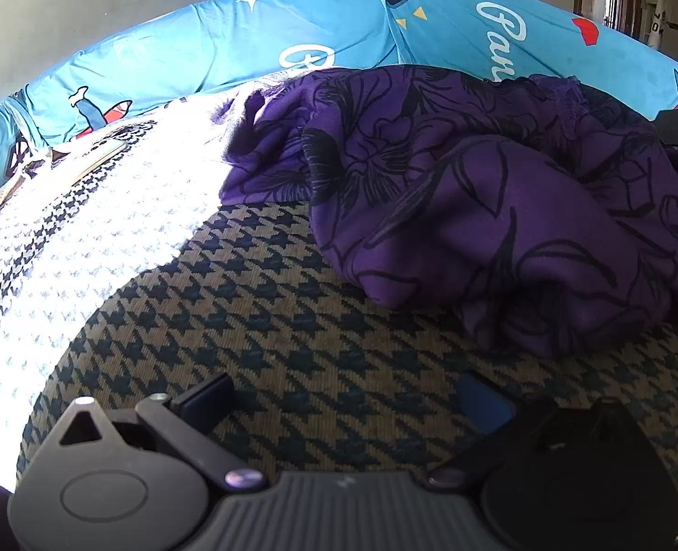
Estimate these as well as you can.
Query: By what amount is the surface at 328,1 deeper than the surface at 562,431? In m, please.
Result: Estimated 0.294 m.
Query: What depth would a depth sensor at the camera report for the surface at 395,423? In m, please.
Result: The camera is 0.132 m from the surface at 395,423.
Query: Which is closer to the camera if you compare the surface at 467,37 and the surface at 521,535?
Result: The closer one is the surface at 521,535.
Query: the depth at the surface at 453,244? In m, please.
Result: Looks like 0.129 m.
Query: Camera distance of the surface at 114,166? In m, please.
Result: Estimated at 0.335 m.
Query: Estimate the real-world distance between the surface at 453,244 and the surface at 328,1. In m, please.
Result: About 0.445 m.
